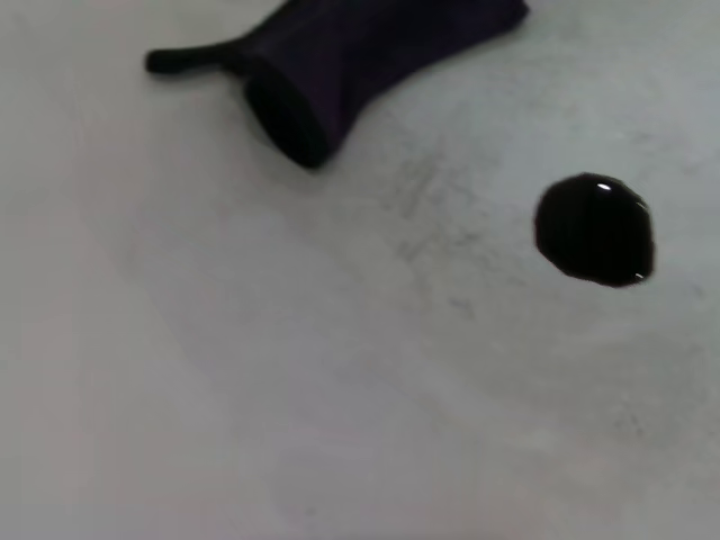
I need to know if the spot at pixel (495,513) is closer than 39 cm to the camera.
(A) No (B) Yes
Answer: (B)
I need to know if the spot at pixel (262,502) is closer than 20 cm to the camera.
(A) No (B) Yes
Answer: (A)
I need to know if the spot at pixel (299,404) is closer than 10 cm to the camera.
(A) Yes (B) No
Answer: (B)
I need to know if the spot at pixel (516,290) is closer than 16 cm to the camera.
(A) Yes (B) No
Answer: (B)
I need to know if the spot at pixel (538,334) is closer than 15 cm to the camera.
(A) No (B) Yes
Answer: (A)
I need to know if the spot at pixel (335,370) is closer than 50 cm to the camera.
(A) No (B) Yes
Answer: (B)
